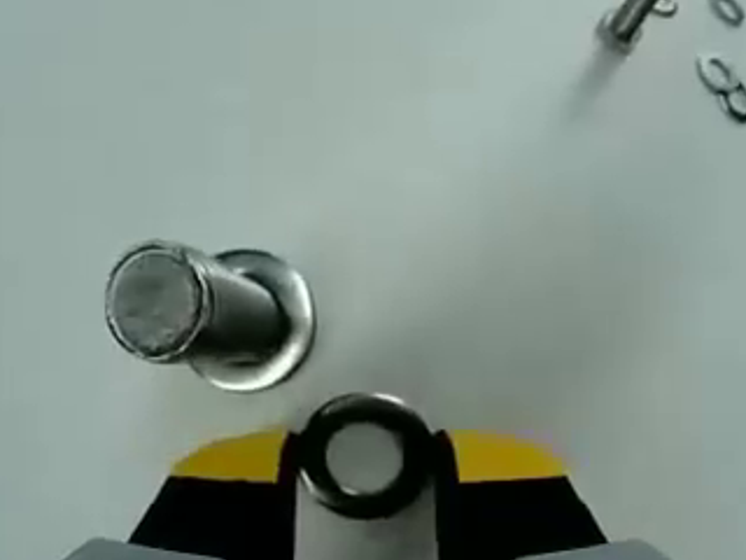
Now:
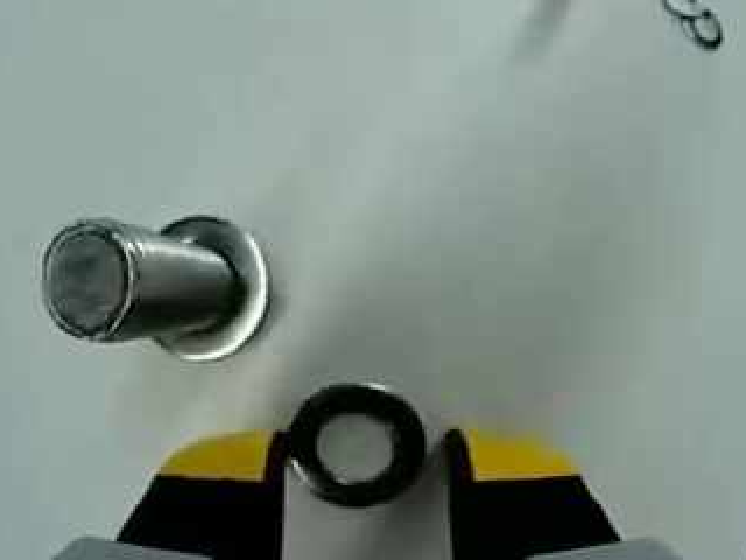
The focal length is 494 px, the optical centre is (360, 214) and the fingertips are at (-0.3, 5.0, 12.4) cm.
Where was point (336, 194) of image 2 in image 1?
[383, 240]
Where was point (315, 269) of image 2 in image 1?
[357, 310]
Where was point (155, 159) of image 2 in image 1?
[198, 187]
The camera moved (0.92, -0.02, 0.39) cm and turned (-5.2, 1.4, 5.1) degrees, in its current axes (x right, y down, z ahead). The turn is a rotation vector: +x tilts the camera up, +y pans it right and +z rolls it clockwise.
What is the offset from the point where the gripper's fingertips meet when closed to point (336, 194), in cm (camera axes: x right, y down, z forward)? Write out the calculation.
In image 1: (383, 240)
Lens distortion: small
Corrected for the turn = (383, 240) rotated by (5.2, -1.4, -5.1) degrees = (371, 194)
Disparity in x = 371 − 336 = 35 px
Pixels from centre = 371 − 360 = 11 px
Depth = (focal length × move right − pixels from centre × move ahead) ÷ disparity = (494 × 0.92 − 11 × 0.39) ÷ 35 = (454.48 − 4.29) ÷ 35 = 450.19 ÷ 35 = 12.9 cm
Right of the camera = (x − centre x) × depth ÷ focal length = (336 − 360) × 12.9 ÷ 494 = -0.6 cm
Down from the camera = (y − centre y) × depth ÷ focal length = (194 − 214) × 12.9 ÷ 494 = -0.5 cm
Offset = (right, down, depth) − fingertips = (-0.6, -0.5, 12.9) − (-0.3, 5.0, 12.4) = (-0.3, -5.5, 0.5) cm
Would the fingertips close on that exact spot? no
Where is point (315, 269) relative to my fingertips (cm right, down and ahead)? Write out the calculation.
In image 1: (357, 310)
Lens distortion: small
Corrected for the turn = (357, 310) rotated by (5.2, -1.4, -5.1) degrees = (352, 265)
Disparity in x = 352 − 315 = 37 px
Pixels from centre = 352 − 360 = -8 px
Depth = (focal length × move right − pixels from centre × move ahead) ÷ disparity = (494 × 0.92 − (-8) × 0.39) ÷ 37 = (454.48 − (-3.12)) ÷ 37 = 457.6 ÷ 37 = 12.4 cm
Right of the camera = (x − centre x) × depth ÷ focal length = (315 − 360) × 12.4 ÷ 494 = -1.1 cm
Down from the camera = (y − centre y) × depth ÷ focal length = (269 − 214) × 12.4 ÷ 494 = 1.4 cm
Offset = (right, down, depth) − fingertips = (-1.1, 1.4, 12.4) − (-0.3, 5.0, 12.4) = (-0.8, -3.6, 0.0) cm
Would the fingertips close on that exact spot? no
